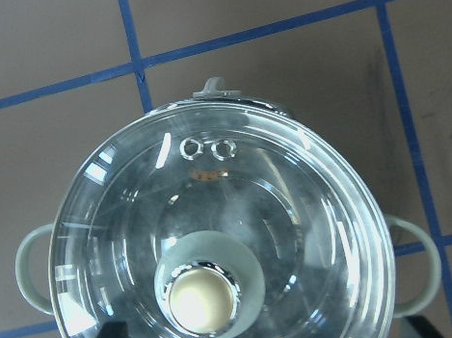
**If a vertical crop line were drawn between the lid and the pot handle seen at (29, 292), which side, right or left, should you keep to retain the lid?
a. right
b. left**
a

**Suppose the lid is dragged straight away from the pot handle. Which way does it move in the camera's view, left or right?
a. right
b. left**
a

